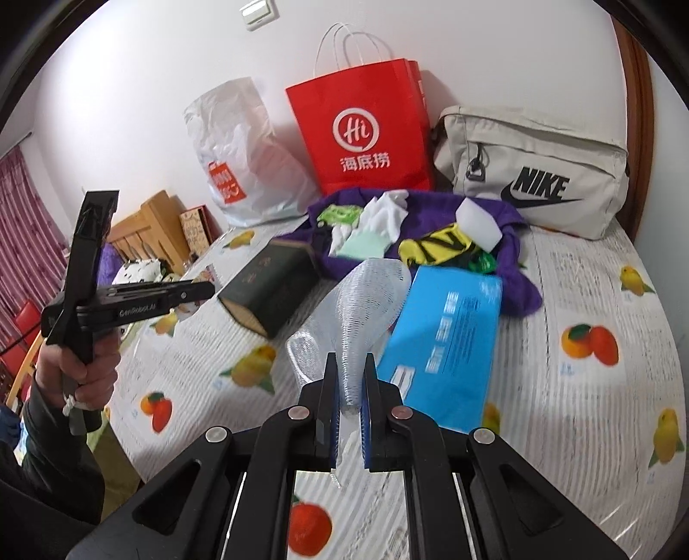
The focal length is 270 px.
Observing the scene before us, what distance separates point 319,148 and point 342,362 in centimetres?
46.4

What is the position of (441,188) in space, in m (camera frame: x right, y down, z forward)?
(0.182, -0.210, 0.481)

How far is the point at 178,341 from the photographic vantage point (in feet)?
1.186

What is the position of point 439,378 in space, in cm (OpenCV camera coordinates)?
(6.3, 6.0, 17.3)

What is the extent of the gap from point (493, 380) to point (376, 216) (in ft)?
0.954

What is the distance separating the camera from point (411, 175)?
43.9 centimetres

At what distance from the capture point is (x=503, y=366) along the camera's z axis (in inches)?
8.62

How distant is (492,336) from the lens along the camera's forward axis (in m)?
0.186

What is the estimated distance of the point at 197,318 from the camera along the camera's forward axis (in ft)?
1.289

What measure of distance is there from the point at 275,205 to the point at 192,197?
561 millimetres

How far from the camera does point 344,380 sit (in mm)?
120

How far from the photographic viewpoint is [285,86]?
0.467 meters

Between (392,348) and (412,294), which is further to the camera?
(412,294)

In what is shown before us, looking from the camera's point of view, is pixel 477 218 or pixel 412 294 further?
pixel 477 218

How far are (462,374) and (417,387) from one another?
0.034 metres

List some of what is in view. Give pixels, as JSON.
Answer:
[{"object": "clear mesh-textured plastic bag", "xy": [366, 297]}]

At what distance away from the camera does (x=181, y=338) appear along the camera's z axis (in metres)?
0.366

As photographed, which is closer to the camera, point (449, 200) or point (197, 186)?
point (449, 200)
